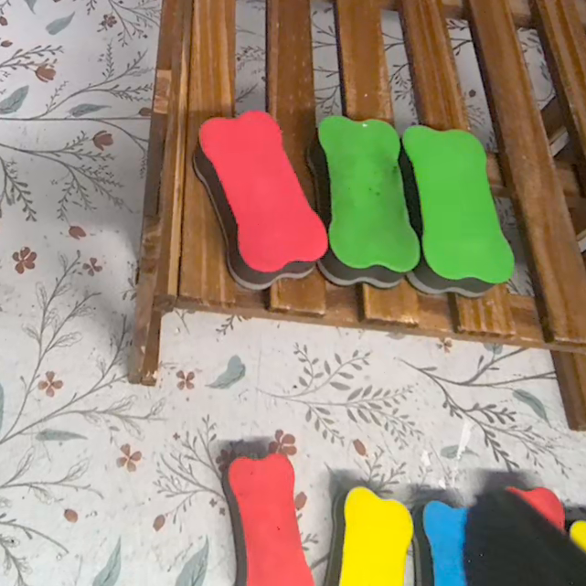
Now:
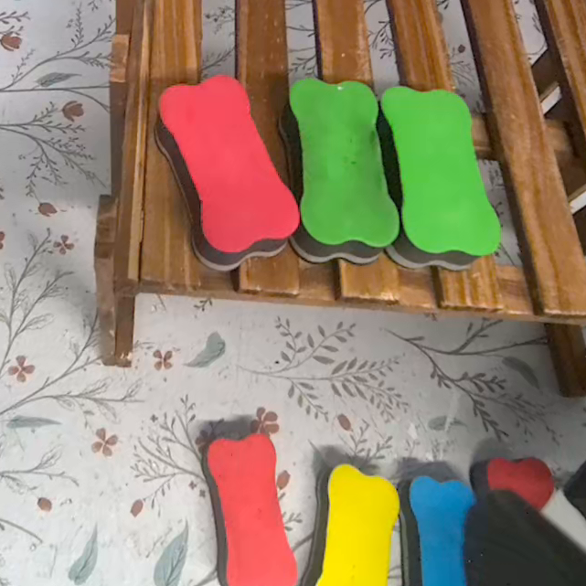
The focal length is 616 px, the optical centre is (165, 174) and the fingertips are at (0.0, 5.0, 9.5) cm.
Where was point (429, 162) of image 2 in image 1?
[447, 196]
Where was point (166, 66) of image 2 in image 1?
[203, 100]
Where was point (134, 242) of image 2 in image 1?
[174, 261]
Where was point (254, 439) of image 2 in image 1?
[273, 459]
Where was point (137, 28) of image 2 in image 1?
[177, 65]
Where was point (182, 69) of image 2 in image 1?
[217, 104]
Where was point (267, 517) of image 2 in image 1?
[285, 536]
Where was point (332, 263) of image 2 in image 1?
[356, 287]
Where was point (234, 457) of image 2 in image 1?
[254, 475]
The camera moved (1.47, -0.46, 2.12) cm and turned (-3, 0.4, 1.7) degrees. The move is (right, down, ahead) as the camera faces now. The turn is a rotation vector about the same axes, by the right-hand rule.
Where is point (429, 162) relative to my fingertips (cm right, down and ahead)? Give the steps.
In image 1: (447, 196)
Lens distortion: small
With the camera's turn undone = (447, 196) rotated by (3, -0.4, -1.7) degrees = (442, 155)
Shift in x = 442 − 429 = 13 px
Pixels from centre = 442 − 165 = 277 px
Depth = (focal length × move right − pixels from centre × move ahead) ÷ shift = (616 × 1.47 − 277 × 2.12) ÷ 13 = (905.52 − 587.24) ÷ 13 = 318.28 ÷ 13 = 24.5 cm
Right of the camera = (x − centre x) × depth ÷ focal length = (429 − 165) × 24.5 ÷ 616 = 10.5 cm
Down from the camera = (y − centre y) × depth ÷ focal length = (162 − 174) × 24.5 ÷ 616 = -0.5 cm
From the fingertips = (right, down, depth) − fingertips = (10.5, -0.5, 24.5) − (0.0, 5.0, 9.5) = (10.5, -5.5, 15.0) cm
Between the fingers? no
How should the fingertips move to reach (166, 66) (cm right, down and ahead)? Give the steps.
In image 1: (203, 100)
Lens distortion: small
With the camera's turn undone = (203, 100) rotated by (3, -0.4, -1.7) degrees = (196, 66)
Shift in x = 196 − 166 = 30 px
Pixels from centre = 196 − 165 = 31 px
Depth = (focal length × move right − pixels from centre × move ahead) ÷ shift = (616 × 1.47 − 31 × 2.12) ÷ 30 = (905.52 − 65.72) ÷ 30 = 839.8 ÷ 30 = 28.0 cm
Right of the camera ≈ 0.0 cm
Down from the camera ≈ -4.6 cm
From the fingertips = (right, down, depth) − fingertips = (0.0, -4.6, 28.0) − (0.0, 5.0, 9.5) = (0.0, -9.6, 18.5) cm
Between the fingers? no
